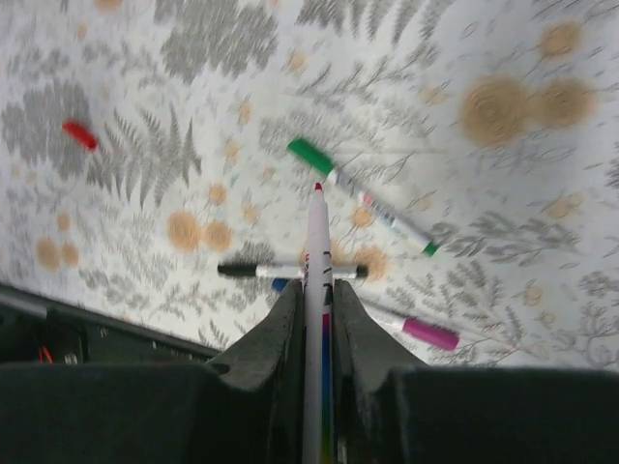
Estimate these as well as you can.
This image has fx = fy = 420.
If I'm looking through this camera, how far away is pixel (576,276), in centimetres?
27.4 centimetres
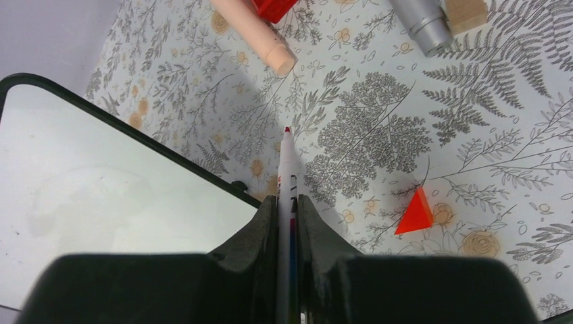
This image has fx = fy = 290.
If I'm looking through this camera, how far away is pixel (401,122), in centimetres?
28.3 centimetres
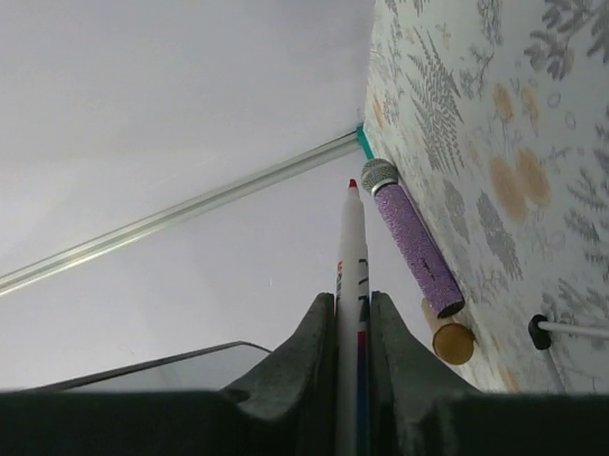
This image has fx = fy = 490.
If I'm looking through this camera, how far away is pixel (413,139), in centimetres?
46.0 centimetres
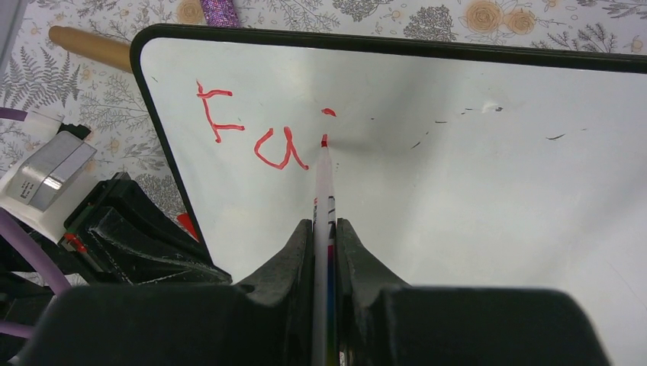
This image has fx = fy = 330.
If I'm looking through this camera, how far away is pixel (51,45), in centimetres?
44.7 centimetres
